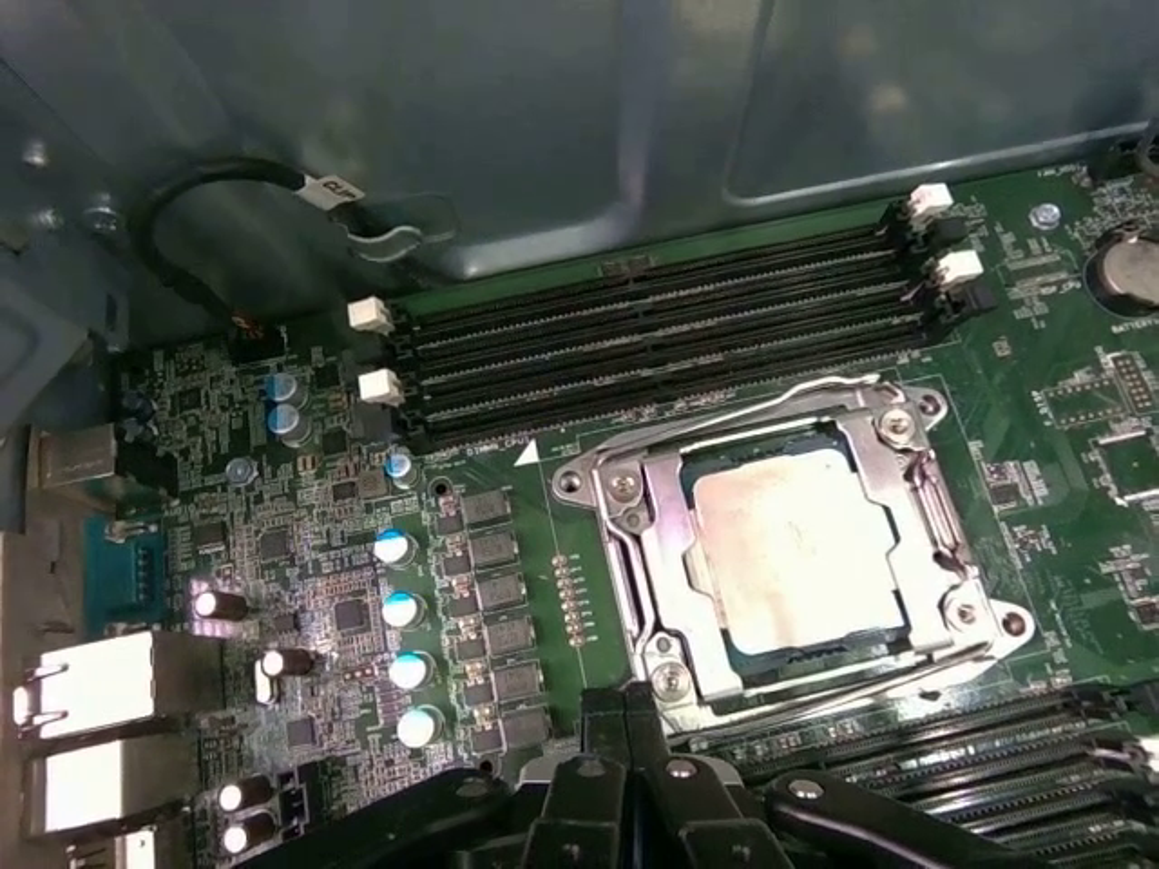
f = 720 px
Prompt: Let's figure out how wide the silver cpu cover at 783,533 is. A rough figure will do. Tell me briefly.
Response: Best guess: 83 mm.

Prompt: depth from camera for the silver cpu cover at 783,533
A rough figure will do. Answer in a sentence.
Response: The depth is 167 mm.

